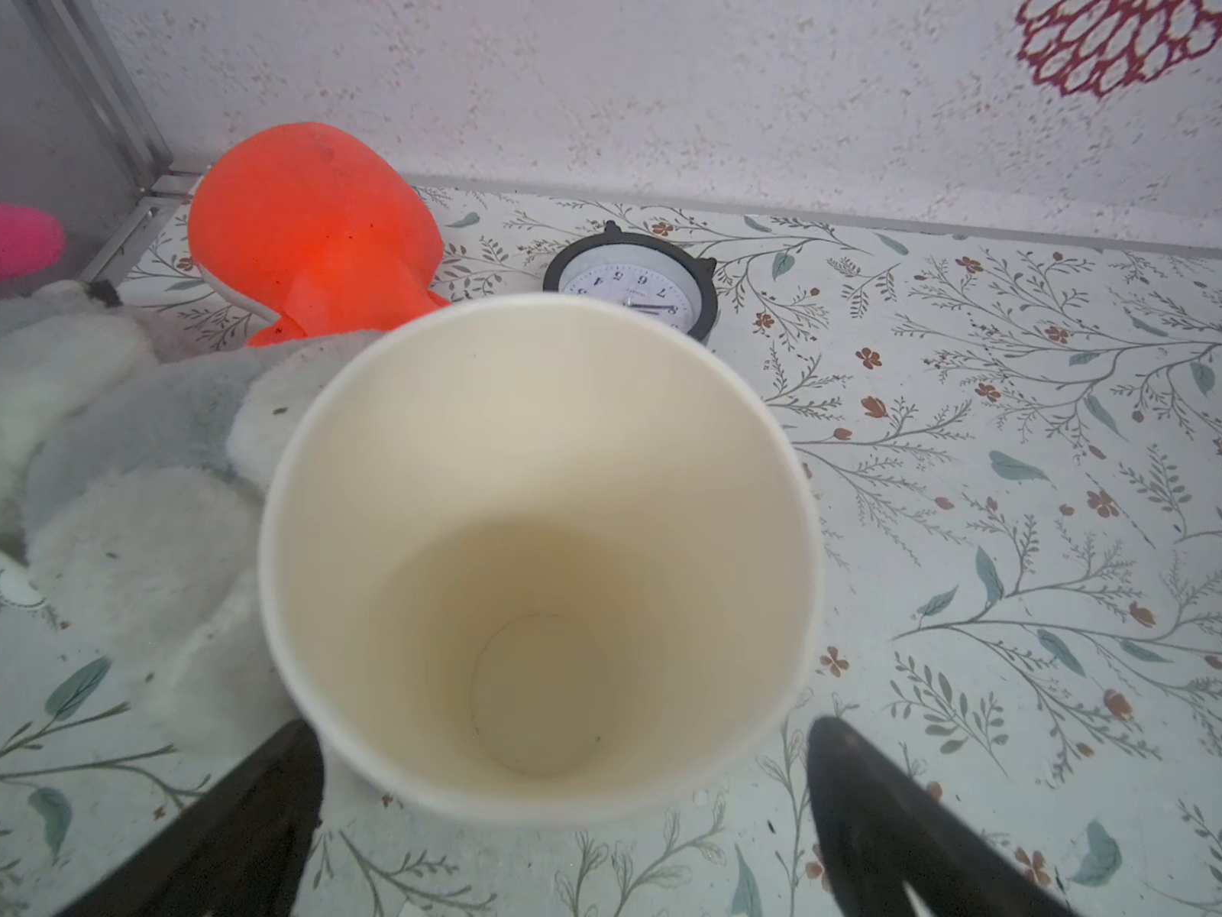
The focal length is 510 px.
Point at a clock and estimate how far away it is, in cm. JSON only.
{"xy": [631, 269], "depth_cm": 31.2}
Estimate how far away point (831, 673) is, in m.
0.229
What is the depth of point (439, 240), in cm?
31.6
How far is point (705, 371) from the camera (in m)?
0.099
